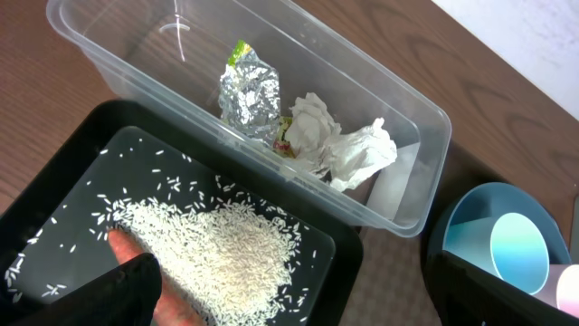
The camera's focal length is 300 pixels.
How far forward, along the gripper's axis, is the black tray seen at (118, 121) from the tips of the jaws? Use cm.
18.2 centimeters from the fingertips.
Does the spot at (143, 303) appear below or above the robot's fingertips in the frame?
In the frame, the spot at (143, 303) is below the robot's fingertips.
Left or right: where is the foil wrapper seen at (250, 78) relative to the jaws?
It's left for the foil wrapper seen at (250, 78).
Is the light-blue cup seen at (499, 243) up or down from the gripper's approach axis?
It's down in the gripper's frame.
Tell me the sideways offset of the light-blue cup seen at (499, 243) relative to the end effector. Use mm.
That's 225 millimeters to the right.
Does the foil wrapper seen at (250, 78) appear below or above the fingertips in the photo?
In the photo, the foil wrapper seen at (250, 78) is above the fingertips.
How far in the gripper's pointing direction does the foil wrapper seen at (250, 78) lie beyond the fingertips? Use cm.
Approx. 22.1 centimeters.
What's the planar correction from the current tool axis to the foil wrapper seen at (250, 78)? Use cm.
Shift 4.0 centimeters to the left and 2.1 centimeters up.
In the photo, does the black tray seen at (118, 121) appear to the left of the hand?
Yes.
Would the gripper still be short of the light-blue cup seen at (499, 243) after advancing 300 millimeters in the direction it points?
No.
